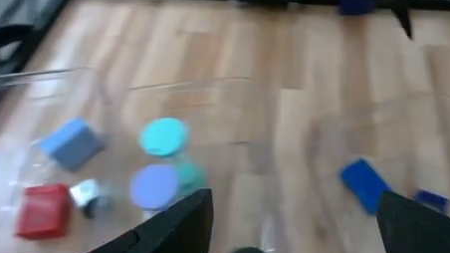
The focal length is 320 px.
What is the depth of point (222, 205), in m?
0.39
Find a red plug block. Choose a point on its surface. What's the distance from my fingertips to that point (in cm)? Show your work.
Where the fingertips would meet: pixel (295, 210), depth ≈ 11.0 cm
Red plug block: pixel (43, 222), depth ≈ 34.9 cm
Ahead = object depth − fingertip depth = 34.9 − 11.0 = 23.9 cm
Right of the fingertips ≈ -25.4 cm
Down from the fingertips ≈ 5.6 cm
Total distance = √(ahead² + right² + down²) = √(23.9² + (-25.4)² + 5.6²) = 35.3 cm
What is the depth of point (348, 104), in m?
0.46
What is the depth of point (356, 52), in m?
0.52
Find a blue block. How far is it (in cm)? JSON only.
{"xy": [364, 181], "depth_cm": 37.6}
